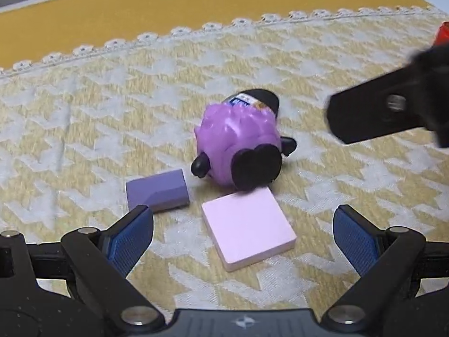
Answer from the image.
[request] Test: the purple sheep toy at pixel (240, 145) width greater than 8.4 cm?
[reply] No.
[request] Let's figure out how wide the pink square block at pixel (248, 226) is. Measure in cm. Digits only.
[reply] 4.1
[request] Depth to the pink square block at pixel (248, 226), please. Measure in cm. Digits only.
[reply] 18.7
[request] Between the purple sheep toy at pixel (240, 145) and the pink square block at pixel (248, 226), how far is it? Measure in cm. Digits only.
[reply] 4.5
[request] Work out how far the purple sheep toy at pixel (240, 145) is from the camera's viewpoint. Measure in cm. Digits only.
[reply] 19.7
